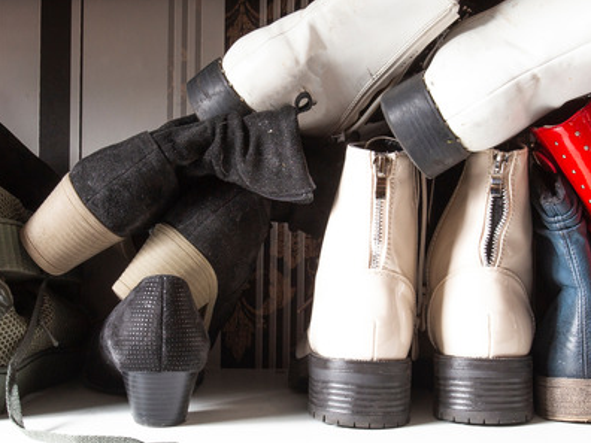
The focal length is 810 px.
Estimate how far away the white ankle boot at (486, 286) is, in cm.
83.7
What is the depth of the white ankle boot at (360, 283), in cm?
82.5
